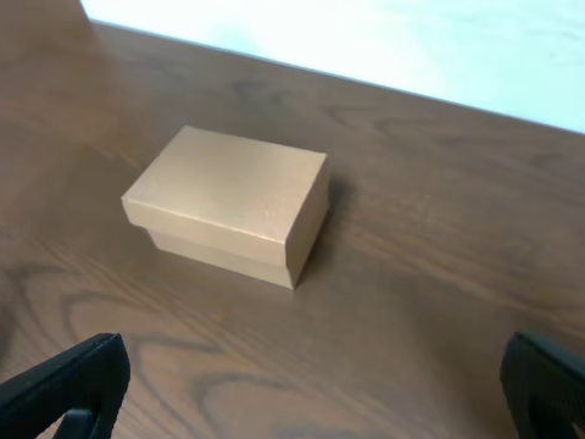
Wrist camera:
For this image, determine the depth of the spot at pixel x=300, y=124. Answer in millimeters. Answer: Approximately 659 millimeters
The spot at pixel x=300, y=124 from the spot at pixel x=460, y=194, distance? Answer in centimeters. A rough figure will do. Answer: Approximately 28 centimeters
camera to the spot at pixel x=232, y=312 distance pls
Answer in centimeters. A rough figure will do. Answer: Approximately 46 centimeters
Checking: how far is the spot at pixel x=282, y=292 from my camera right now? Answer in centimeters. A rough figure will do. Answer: Approximately 47 centimeters
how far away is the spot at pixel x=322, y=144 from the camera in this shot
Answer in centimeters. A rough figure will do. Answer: Approximately 62 centimeters
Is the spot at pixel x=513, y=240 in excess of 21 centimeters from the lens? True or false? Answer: True
